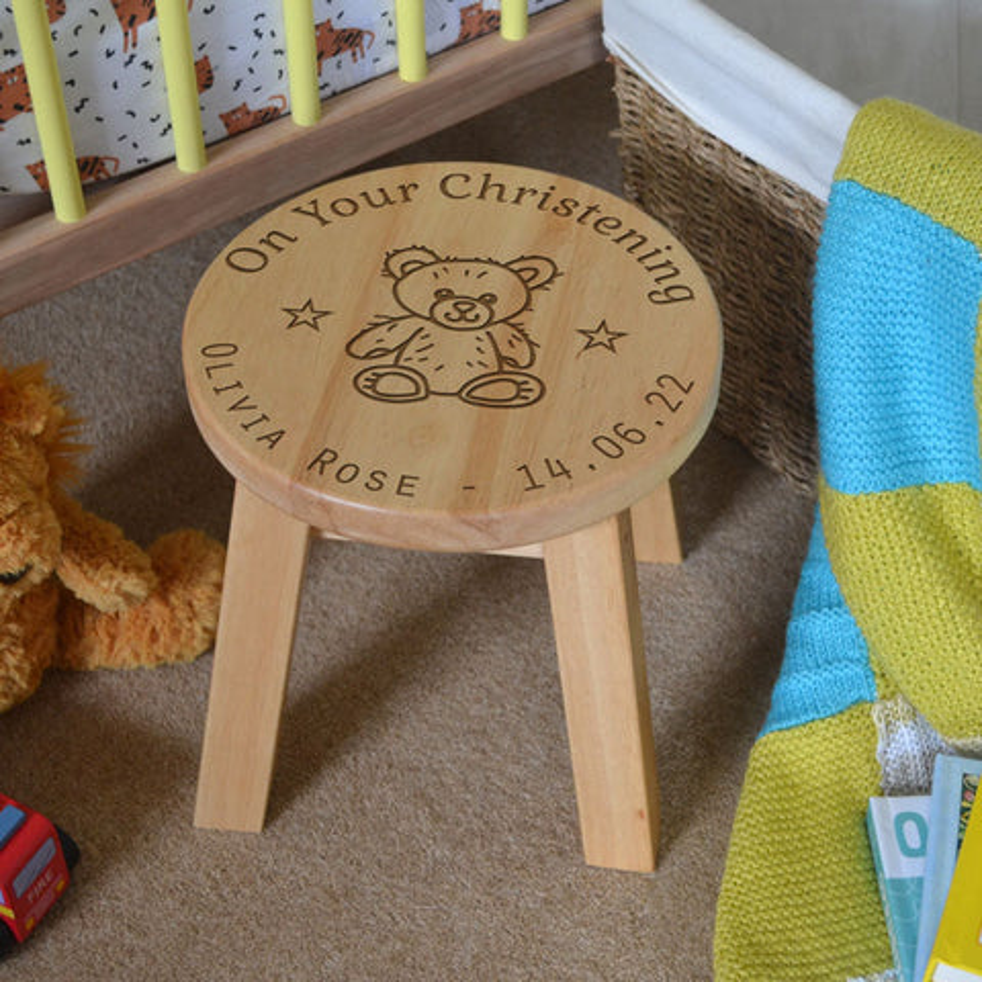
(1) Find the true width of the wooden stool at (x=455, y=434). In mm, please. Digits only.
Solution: 249
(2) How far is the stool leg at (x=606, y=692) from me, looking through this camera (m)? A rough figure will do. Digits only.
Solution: 1.22
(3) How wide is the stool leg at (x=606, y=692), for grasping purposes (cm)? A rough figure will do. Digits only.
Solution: 4
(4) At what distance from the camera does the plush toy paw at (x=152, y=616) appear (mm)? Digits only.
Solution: 1377
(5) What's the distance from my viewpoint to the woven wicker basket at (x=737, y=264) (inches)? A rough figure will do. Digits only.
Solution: 56
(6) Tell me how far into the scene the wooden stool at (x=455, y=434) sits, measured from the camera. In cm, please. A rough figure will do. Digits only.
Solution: 115
